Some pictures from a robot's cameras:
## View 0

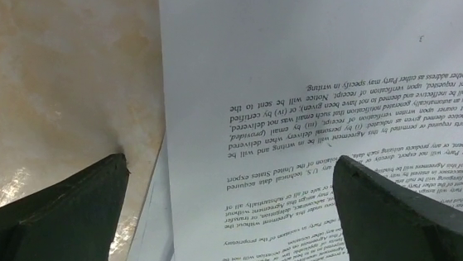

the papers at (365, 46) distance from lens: 14.5 cm
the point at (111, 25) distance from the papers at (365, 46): 9.9 cm
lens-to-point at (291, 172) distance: 17.3 cm
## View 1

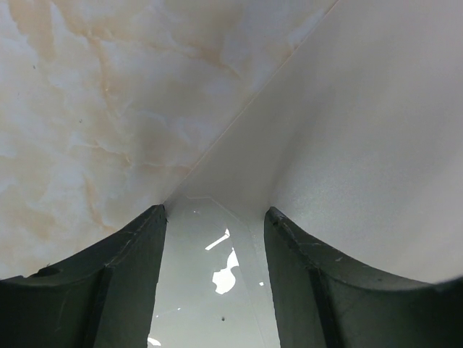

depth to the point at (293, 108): 13.8 cm
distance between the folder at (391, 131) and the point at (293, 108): 4.6 cm
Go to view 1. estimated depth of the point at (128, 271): 8.6 cm
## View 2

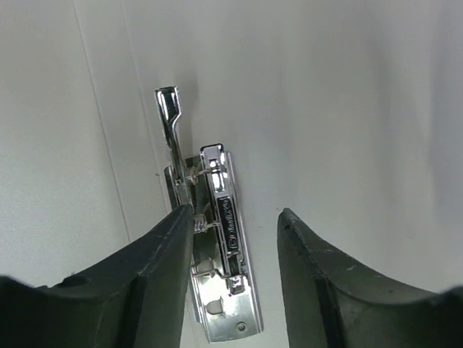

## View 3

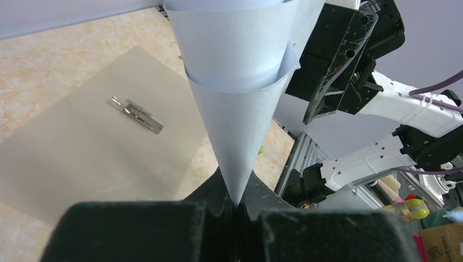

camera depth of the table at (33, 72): 49.2 cm
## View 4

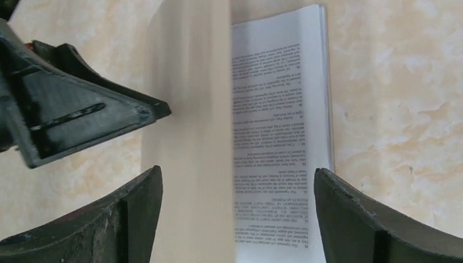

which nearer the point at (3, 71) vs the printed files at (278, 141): the point at (3, 71)
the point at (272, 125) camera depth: 38.8 cm
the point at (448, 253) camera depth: 5.9 cm
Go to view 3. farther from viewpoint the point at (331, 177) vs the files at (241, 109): the point at (331, 177)
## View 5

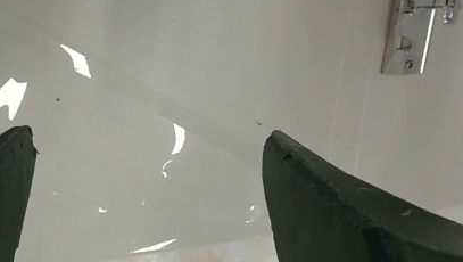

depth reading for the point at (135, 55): 24.8 cm
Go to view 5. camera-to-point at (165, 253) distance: 30.9 cm
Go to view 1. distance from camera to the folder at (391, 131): 14.3 cm
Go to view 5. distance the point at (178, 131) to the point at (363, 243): 19.8 cm
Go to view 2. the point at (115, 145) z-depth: 16.8 cm
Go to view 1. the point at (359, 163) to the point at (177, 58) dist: 9.4 cm
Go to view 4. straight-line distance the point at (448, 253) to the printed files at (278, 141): 32.4 cm
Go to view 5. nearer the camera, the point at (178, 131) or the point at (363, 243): the point at (363, 243)
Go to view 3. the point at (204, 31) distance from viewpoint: 6.4 cm
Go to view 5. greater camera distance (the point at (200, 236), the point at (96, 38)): the point at (200, 236)
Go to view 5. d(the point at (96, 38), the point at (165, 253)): 14.4 cm
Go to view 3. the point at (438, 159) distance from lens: 43.5 cm
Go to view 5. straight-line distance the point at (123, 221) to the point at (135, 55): 10.1 cm
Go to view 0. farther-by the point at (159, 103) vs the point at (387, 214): 4.1 cm
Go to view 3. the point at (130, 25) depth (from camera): 72.2 cm
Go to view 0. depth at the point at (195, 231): 18.1 cm
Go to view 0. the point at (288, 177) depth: 17.4 cm
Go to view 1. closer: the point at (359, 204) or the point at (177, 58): the point at (177, 58)
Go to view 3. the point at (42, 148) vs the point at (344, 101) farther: the point at (42, 148)
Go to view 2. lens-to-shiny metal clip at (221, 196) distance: 16.4 cm
